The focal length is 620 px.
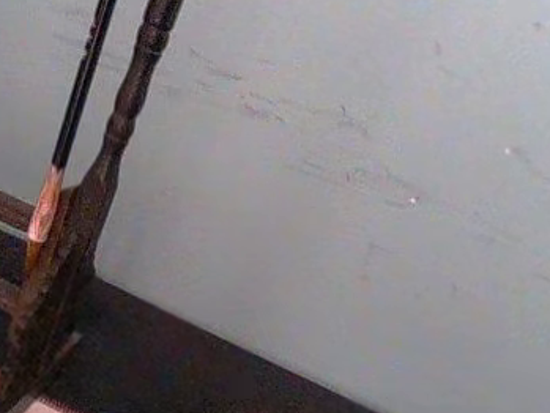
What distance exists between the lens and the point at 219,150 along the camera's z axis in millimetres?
441

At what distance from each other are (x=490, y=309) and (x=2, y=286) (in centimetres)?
31.9

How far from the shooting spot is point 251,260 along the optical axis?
0.46 metres

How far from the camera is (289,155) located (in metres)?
0.43

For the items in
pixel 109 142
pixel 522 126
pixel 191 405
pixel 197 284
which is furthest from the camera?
pixel 197 284

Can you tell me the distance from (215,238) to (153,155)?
0.08 m

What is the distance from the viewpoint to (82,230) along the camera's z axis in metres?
0.28

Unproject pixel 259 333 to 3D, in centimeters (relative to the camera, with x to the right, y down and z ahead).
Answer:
(-1.2, 9.7, 47.1)

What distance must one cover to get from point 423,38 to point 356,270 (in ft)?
0.51

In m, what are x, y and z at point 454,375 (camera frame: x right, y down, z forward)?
(0.129, 0.123, 0.455)

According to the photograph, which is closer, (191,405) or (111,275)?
(191,405)

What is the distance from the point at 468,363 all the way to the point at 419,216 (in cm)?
11.5

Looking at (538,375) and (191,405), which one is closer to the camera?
(191,405)

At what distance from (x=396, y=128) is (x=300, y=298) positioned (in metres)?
0.14

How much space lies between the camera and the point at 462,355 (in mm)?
451

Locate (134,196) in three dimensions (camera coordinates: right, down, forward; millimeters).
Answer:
(-105, -8, 460)

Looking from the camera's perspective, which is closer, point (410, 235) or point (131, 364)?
point (131, 364)

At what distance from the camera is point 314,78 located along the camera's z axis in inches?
16.47

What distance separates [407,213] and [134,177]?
7.68 inches

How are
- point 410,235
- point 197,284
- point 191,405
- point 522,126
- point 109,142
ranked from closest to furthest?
point 109,142
point 191,405
point 522,126
point 410,235
point 197,284

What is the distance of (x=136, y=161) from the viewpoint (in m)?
0.45

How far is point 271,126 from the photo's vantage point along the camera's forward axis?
1.412ft

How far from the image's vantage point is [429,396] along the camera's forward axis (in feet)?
1.51
